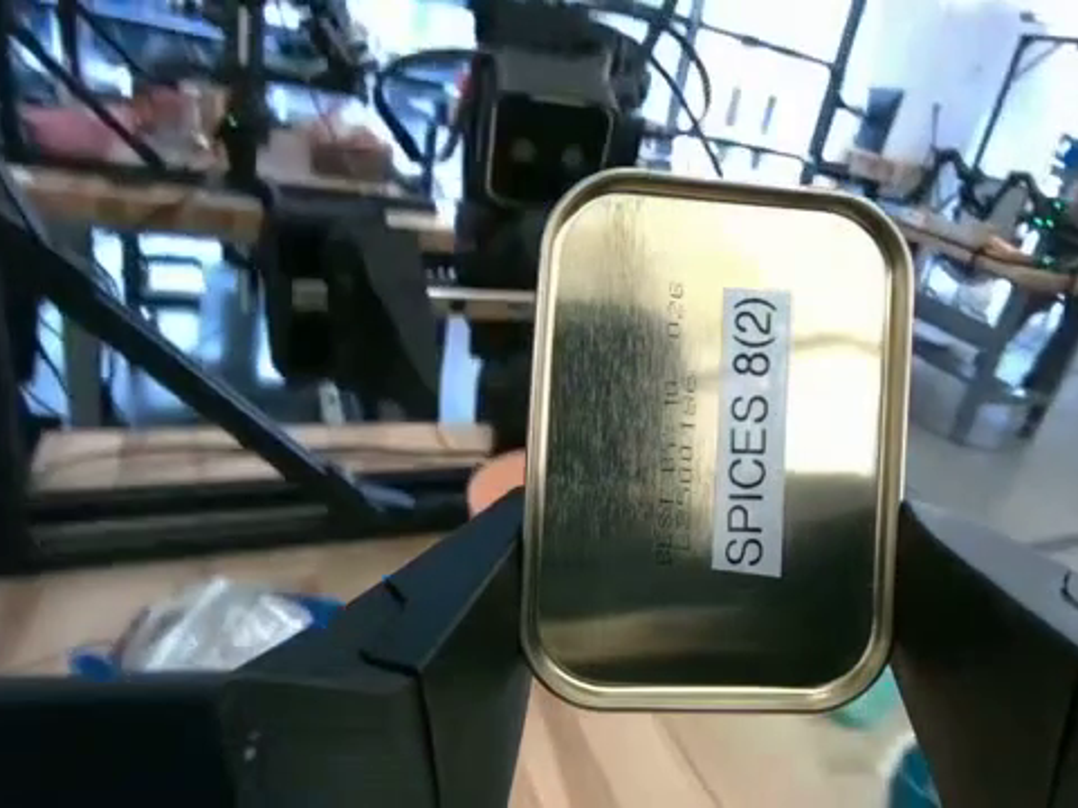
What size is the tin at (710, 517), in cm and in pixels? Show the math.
Real size: about 6.3 cm
Edges: (699, 707), (732, 185)
Size in the image = sqrt((732 - 699)^2 + (707 - 185)^2) = 523 px
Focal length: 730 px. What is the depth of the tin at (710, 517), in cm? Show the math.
Depth = focal length * real size / size in the image = 730 * 6.3 / 523 = 8.8 cm
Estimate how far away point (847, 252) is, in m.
0.090
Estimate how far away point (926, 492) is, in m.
2.893
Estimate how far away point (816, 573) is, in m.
0.089
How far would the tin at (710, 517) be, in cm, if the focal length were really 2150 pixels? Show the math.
Depth = focal length * real size / size in the image = 2150 * 6.3 / 523 = 25.9 cm
